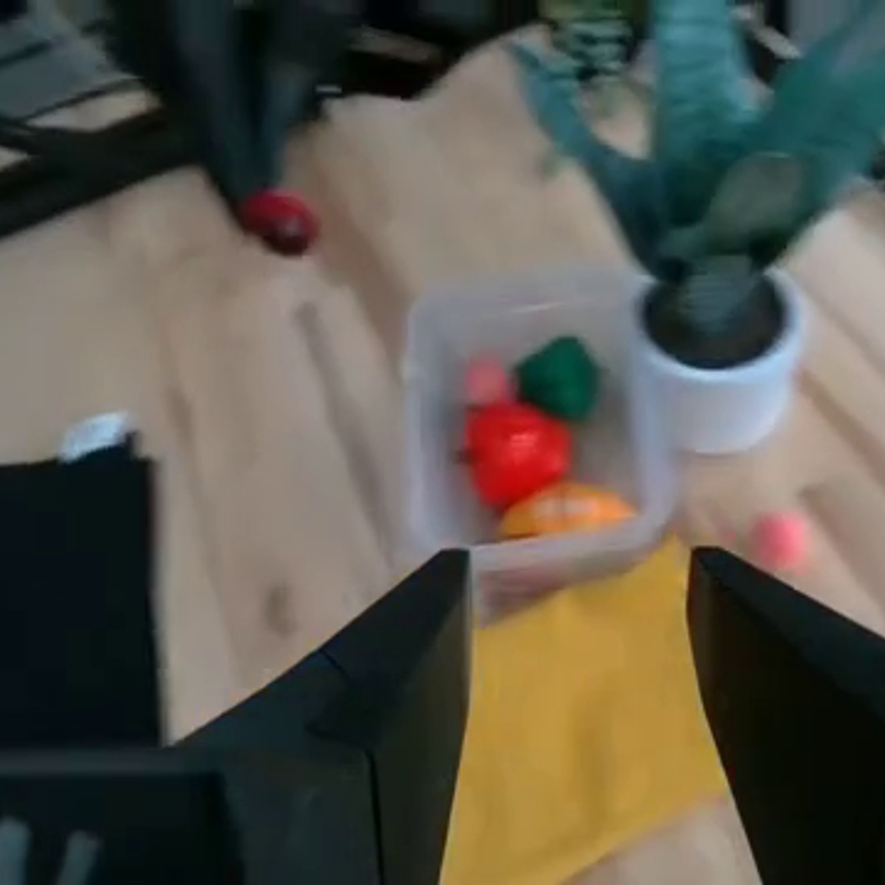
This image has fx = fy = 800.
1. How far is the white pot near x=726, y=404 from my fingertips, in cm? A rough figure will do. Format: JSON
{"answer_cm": 33}
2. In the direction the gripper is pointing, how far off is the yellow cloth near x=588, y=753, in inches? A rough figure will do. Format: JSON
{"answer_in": 8}
